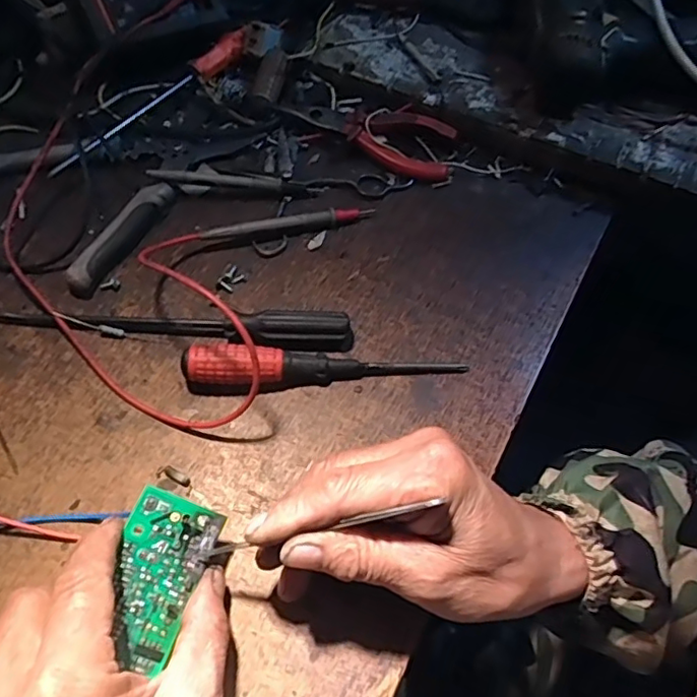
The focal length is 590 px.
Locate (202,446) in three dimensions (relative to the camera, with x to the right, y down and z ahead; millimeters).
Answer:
(-83, 56, 341)

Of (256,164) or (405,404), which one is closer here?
(405,404)

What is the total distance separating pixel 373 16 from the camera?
542mm

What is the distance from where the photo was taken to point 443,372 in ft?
1.22

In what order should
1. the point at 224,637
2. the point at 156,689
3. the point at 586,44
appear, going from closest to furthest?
the point at 156,689 → the point at 224,637 → the point at 586,44

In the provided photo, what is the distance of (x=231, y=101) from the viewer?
0.49 metres

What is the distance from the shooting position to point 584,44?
16.93 inches

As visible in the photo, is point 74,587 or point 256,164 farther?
point 256,164

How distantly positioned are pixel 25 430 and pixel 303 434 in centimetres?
15.6

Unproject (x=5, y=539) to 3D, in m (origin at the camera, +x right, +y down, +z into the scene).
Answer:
(-0.176, 0.098, 0.310)

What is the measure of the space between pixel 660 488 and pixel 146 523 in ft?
0.86

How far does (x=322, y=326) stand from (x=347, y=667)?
0.611 ft

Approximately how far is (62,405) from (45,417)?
0.42 inches

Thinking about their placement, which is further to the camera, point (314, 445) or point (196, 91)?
point (196, 91)

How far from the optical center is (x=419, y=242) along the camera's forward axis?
1.406 ft

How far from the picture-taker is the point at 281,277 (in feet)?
1.34

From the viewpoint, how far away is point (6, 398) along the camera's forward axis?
352 millimetres

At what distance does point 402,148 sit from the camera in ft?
1.58

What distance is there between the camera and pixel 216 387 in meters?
0.35

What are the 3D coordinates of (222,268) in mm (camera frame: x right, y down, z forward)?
(-87, -55, 410)

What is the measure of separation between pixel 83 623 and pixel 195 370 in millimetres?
148

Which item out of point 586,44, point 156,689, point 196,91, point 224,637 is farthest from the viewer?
point 196,91

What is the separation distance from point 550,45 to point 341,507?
39.6 centimetres
